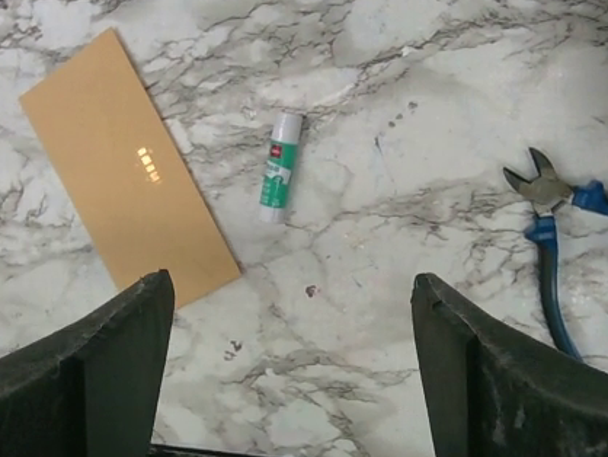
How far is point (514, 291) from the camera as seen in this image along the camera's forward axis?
0.39 m

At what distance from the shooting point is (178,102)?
44.4 cm

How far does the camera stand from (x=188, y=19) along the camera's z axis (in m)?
0.43

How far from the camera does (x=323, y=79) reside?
16.08 inches

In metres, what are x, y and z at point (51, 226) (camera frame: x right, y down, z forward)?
(-0.218, -0.002, 0.495)

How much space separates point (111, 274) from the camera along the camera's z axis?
1.586ft

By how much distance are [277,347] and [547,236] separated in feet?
0.71

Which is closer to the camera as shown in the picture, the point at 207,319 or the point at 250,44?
the point at 250,44

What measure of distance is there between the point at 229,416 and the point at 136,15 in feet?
1.09

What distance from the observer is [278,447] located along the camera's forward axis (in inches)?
18.33

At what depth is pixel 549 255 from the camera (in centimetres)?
36.6

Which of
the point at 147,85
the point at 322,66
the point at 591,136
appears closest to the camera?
the point at 591,136

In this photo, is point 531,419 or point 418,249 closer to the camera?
point 531,419

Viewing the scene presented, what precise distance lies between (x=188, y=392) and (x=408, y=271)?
213mm

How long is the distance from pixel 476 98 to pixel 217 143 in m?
0.19

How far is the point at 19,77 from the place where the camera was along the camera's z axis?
0.48m

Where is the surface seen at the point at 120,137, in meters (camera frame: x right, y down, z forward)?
(-0.148, -0.073, 0.460)

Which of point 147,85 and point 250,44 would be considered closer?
point 250,44

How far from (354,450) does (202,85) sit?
0.31 metres

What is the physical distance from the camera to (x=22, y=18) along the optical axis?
0.47 meters

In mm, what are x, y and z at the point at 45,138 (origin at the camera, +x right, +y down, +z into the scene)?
(-218, -76, 481)

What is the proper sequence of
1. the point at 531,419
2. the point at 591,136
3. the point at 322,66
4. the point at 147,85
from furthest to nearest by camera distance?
1. the point at 147,85
2. the point at 322,66
3. the point at 591,136
4. the point at 531,419

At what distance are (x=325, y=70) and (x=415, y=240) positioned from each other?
0.453ft
